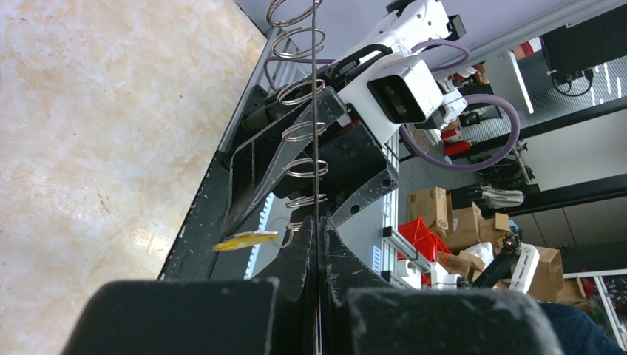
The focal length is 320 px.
What's the depth to pixel (407, 205)?
The depth is 3010 millimeters.
What's the depth to pixel (405, 86)?
The depth is 213 millimeters.
What's the depth to pixel (333, 161)?
The depth is 260 millimeters.
What's the depth to pixel (72, 196)?
The depth is 335 millimeters.
